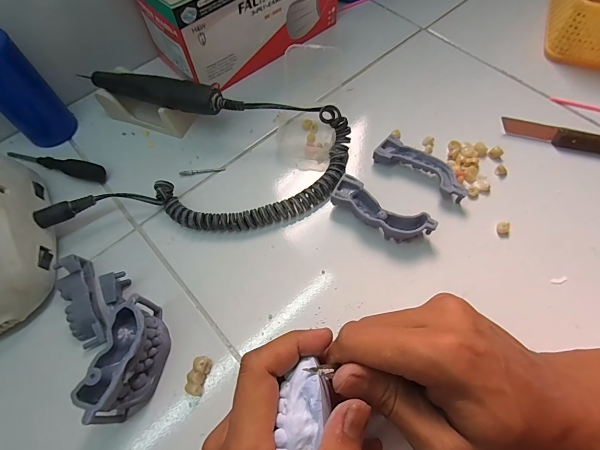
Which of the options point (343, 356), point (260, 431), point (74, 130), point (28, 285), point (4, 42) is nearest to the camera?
point (260, 431)

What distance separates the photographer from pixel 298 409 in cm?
18.0

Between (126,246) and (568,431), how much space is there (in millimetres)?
328

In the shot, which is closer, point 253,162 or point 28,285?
point 28,285

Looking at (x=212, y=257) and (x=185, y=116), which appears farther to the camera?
(x=185, y=116)

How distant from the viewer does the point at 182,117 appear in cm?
34.6

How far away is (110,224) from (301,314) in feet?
0.63

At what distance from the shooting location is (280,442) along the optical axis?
17.2cm

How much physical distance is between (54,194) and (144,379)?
20.2cm

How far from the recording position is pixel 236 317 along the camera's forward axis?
0.904 feet

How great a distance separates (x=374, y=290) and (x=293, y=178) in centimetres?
12.9

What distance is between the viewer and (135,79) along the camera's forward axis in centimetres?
34.0

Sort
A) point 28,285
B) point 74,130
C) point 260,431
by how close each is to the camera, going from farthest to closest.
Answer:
point 74,130 → point 28,285 → point 260,431

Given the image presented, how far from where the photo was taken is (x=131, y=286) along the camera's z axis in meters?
0.29

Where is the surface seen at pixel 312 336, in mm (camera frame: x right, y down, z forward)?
(7, 64, 199)

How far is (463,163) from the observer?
32.6 cm

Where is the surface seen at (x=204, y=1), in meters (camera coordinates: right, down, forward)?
(-0.082, -0.193, 0.300)

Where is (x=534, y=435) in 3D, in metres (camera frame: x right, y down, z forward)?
(0.113, 0.101, 0.166)

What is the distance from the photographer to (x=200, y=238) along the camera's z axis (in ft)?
1.01

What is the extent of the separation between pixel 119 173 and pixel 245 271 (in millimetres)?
168

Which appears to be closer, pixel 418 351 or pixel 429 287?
pixel 418 351

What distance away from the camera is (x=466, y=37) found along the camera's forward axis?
0.61 metres

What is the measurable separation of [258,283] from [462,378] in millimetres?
168
